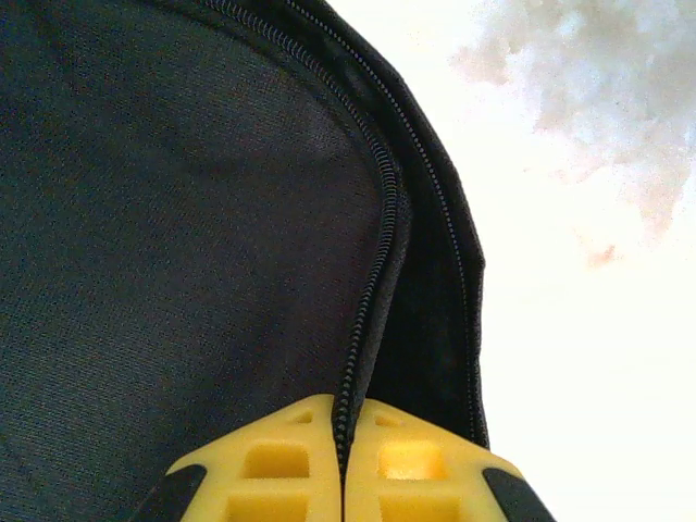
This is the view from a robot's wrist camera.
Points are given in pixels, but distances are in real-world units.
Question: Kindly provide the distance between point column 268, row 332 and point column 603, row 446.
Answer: Roughly 22.0 cm in a straight line.

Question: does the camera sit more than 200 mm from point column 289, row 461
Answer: No.

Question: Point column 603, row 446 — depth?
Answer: Somewhere near 25.8 cm.

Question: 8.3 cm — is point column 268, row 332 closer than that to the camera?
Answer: No.

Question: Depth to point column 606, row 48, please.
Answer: The camera is 23.7 cm from point column 606, row 48.

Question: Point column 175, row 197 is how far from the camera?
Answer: That's 18.7 cm.

